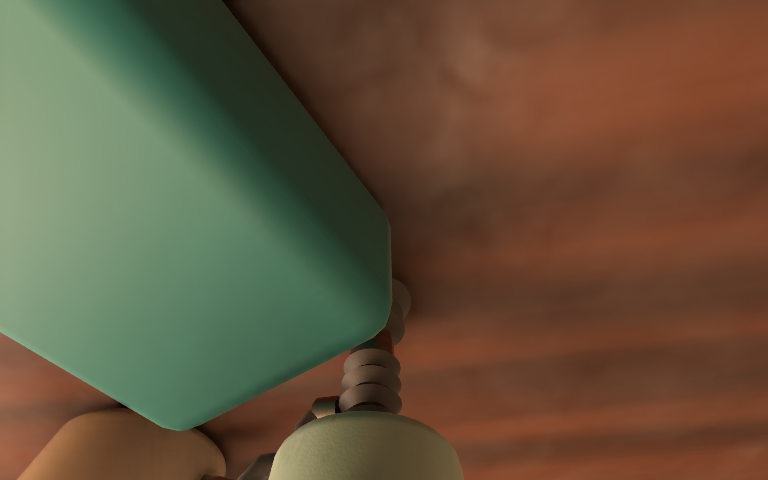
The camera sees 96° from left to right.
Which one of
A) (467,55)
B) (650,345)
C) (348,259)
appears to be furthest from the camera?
(650,345)

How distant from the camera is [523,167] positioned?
4.01 inches

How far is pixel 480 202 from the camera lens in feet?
0.353

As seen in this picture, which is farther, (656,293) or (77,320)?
(656,293)

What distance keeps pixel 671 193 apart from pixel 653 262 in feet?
0.084

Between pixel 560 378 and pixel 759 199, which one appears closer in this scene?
pixel 759 199

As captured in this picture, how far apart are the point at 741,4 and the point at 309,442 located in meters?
0.135

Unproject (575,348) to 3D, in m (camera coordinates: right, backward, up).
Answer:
(0.077, -0.139, -0.043)

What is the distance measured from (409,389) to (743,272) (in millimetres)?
130

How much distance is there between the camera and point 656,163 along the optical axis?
0.332ft

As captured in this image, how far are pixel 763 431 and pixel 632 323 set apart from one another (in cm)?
11.2

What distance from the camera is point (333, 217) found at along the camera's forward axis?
0.067 m

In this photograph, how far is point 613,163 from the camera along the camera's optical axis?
0.332ft

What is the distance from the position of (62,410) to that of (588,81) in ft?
0.805

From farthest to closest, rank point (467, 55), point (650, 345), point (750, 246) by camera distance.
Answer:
1. point (650, 345)
2. point (750, 246)
3. point (467, 55)

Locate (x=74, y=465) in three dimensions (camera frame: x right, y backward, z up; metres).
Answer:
(-0.119, -0.134, -0.087)

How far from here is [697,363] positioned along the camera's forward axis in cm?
14.3

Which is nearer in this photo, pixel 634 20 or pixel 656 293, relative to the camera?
pixel 634 20

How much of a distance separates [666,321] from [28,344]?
0.189 metres

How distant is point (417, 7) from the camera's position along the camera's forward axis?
0.082 m

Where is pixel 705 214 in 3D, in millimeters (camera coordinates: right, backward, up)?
(101, -109, 8)

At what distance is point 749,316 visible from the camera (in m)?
0.130

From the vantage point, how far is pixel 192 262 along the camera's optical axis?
59mm
